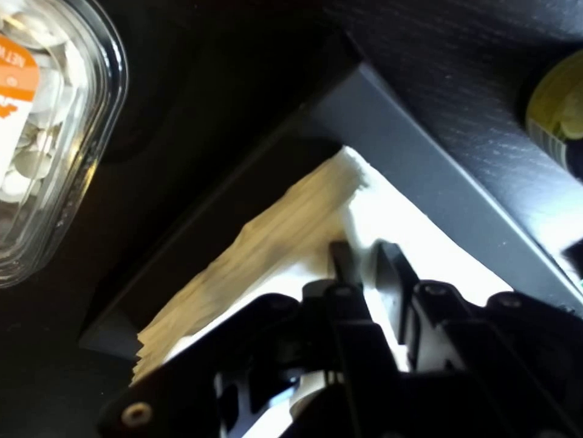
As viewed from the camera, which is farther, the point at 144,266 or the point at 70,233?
the point at 70,233

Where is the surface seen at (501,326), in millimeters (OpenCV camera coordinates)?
(54, 28, 115)

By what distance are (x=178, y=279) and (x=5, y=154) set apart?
11.2 centimetres

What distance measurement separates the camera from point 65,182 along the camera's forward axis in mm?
177

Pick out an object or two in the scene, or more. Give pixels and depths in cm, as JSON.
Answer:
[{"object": "dark tray", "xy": [423, 159], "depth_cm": 20.6}]

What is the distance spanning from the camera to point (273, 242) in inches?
8.23

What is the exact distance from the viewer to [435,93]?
22.9 cm

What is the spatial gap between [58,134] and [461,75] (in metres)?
0.19

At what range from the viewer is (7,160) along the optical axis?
16.6 centimetres

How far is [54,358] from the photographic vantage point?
333 mm

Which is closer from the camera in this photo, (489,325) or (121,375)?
(489,325)

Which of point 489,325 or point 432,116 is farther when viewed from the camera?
point 432,116

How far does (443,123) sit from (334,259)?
12.4cm

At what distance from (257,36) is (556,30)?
5.58 inches

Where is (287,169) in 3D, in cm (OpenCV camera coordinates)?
(-0.2, -2.3, 21.0)

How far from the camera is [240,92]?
0.22 m

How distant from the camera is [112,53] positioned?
0.16 m

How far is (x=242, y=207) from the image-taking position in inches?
8.85
